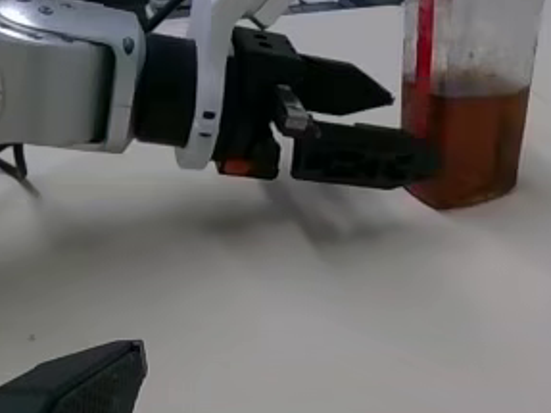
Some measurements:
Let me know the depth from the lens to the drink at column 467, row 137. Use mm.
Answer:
376 mm
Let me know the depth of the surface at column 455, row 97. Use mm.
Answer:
366 mm
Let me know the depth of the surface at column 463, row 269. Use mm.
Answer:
335 mm
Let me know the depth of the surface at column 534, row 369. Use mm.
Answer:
273 mm
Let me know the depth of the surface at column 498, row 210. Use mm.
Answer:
383 mm
